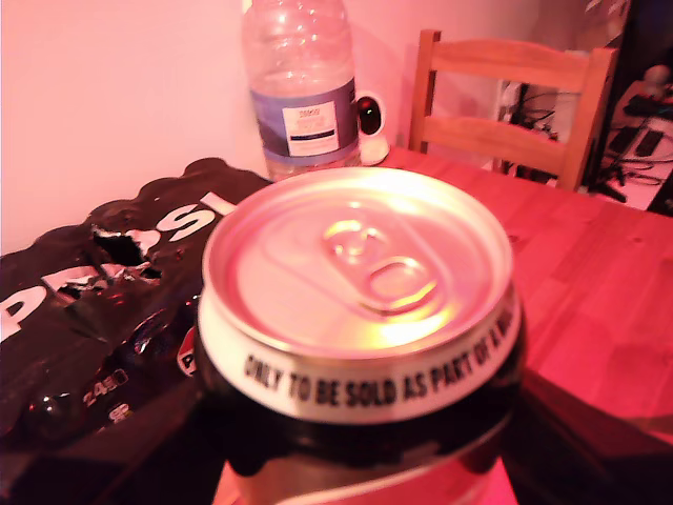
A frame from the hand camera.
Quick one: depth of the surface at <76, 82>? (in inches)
Close to 20.9 in.
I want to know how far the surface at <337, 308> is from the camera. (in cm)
Its depth is about 7.5 cm.
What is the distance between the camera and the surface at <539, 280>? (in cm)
Its depth is about 56.5 cm.
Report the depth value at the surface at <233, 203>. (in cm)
Approximately 54.2 cm.
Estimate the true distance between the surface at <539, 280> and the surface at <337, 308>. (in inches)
21.4 in or so.
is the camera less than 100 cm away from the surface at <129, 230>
yes
